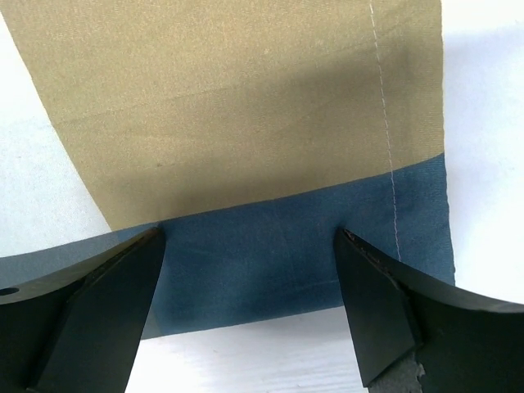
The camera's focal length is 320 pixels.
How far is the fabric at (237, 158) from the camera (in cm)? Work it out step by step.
True span ≈ 15.5 cm
Opposite edges: (74, 167), (443, 148)
Span in pixels = √((443 - 74)² + (167 - 148)²) = 369 px
Depth = focal length · true span / span in pixels = 320 · 15.5 / 369 = 13.4 cm
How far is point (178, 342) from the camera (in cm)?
17.5
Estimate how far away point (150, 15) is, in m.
0.116
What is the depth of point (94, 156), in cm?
13.6
